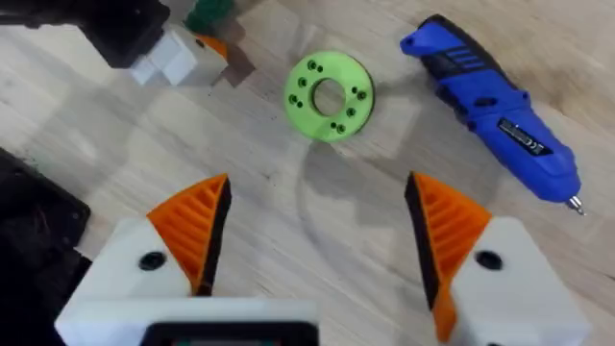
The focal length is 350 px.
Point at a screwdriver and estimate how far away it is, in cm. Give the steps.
Location: (495, 107)
Edge pixels: (418, 26), (577, 195)
Apparent size = √((577 − 418)² + (195 − 26)²) = 232 px
Actual size ≈ 20.4 cm
Depth = focal length × actual size / apparent size = 350 × 20.4 / 232 = 30.8 cm
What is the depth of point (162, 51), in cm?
28.5
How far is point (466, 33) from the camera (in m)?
0.31
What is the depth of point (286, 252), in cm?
41.5
